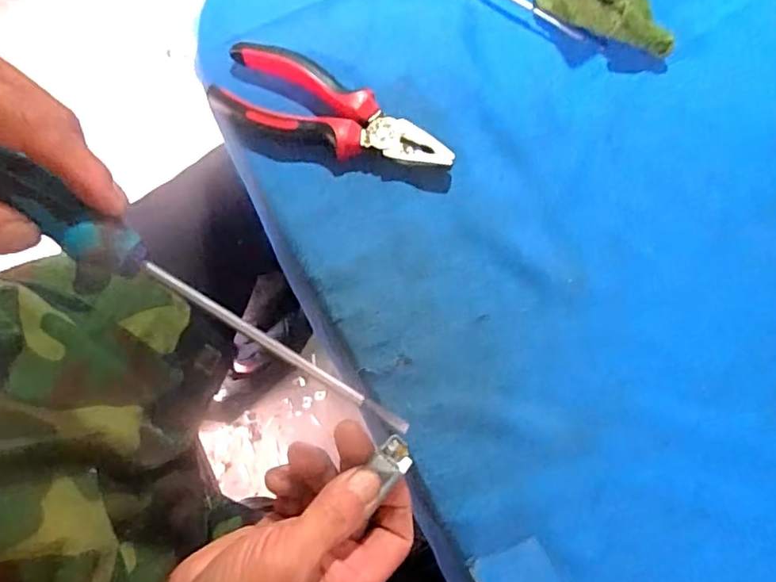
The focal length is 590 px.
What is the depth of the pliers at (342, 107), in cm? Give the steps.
Edges: (236, 64), (451, 151)
Real size across the line of sight ≈ 14.7 cm
Size in the image = sqrt((451 - 236)^2 + (151 - 64)^2) = 232 px
Distance = focal length * real size / size in the image = 590 * 14.7 / 232 = 37.4 cm
